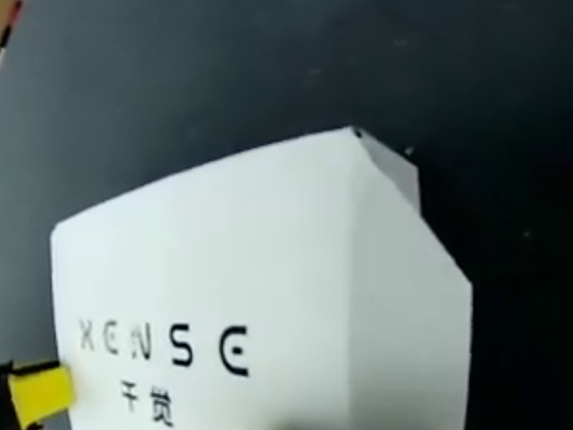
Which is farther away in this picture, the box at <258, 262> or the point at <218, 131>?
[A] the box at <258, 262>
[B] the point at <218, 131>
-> B
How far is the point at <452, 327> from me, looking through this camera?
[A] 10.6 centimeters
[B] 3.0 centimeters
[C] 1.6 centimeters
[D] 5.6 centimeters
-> A
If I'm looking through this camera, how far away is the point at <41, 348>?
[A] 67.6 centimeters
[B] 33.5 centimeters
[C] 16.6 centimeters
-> B
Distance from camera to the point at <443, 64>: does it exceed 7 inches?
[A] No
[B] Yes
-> A
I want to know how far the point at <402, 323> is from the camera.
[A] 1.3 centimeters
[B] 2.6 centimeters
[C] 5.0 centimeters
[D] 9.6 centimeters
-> D
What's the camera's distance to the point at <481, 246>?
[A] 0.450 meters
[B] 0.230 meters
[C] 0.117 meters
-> C
